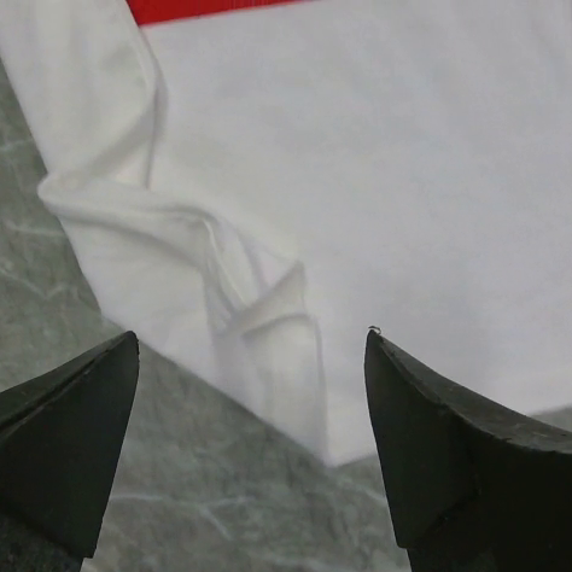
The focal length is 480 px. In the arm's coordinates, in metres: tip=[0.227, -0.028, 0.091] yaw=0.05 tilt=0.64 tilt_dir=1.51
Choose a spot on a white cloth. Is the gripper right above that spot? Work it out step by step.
White cloth: pixel (354, 163)
Going straight down, the gripper lands at: (242, 292)
Gap right in the picture ≈ 0.053 m
Gap up in the picture ≈ 0.057 m
Picture right, in the arm's axes = (cos(yaw), sin(yaw)) = (cos(0.05), sin(0.05)) = (0.999, 0.050)
Picture up, in the arm's axes = (-sin(yaw), cos(yaw)) = (-0.050, 0.999)
Move = gap right × picture right + gap up × picture up = 0.053 × (0.999, 0.050) + 0.057 × (-0.050, 0.999) = (0.050, 0.060) m
Target = tip + move = (0.227, -0.028) + (0.050, 0.060) = (0.277, 0.032) m
Length of the move = √(0.050² + 0.060²) = 0.078 m
Lined up (within 0.02 m)? 0.078 ≥ 0.02, so no
